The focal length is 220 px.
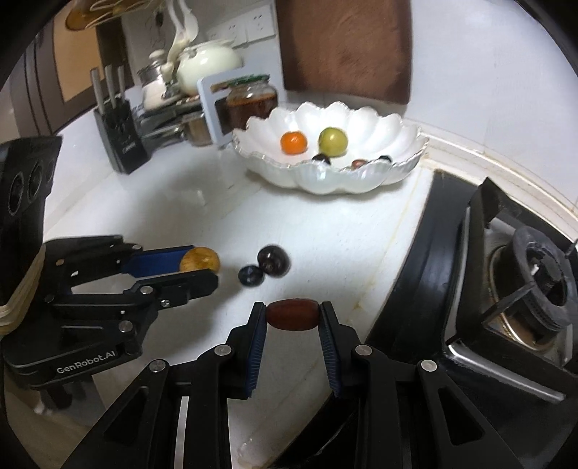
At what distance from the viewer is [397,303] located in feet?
0.535

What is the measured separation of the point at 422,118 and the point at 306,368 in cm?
42.7

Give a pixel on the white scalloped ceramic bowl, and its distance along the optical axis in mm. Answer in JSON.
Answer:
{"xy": [361, 180], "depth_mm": 211}

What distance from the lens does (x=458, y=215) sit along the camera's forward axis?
22.3 centimetres

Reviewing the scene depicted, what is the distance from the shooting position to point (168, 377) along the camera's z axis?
6.1cm

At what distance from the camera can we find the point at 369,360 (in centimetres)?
7.0

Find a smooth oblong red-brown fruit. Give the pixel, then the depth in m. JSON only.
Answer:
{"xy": [292, 314], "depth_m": 0.114}

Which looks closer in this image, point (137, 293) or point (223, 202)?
point (137, 293)

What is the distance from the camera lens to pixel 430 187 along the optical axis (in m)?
0.272

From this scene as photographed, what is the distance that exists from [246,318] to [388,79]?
403mm

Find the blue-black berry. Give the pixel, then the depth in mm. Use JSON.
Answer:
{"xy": [250, 276], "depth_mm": 189}

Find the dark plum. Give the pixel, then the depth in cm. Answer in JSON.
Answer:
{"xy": [273, 260], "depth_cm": 18.6}

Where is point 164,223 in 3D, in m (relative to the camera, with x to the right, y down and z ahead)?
(-0.181, -0.034, 0.279)

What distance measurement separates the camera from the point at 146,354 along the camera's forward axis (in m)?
0.153

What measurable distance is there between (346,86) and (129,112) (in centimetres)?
52.7

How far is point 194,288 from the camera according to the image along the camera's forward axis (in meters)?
0.123

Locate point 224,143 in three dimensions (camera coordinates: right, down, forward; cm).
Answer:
(-14.7, -22.4, 42.8)

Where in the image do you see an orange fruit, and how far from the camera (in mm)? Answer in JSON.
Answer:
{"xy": [293, 142], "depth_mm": 329}

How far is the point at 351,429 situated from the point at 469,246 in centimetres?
17.7

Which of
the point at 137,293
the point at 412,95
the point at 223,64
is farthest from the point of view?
the point at 223,64

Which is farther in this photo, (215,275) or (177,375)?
(215,275)

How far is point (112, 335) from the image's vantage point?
0.212 ft
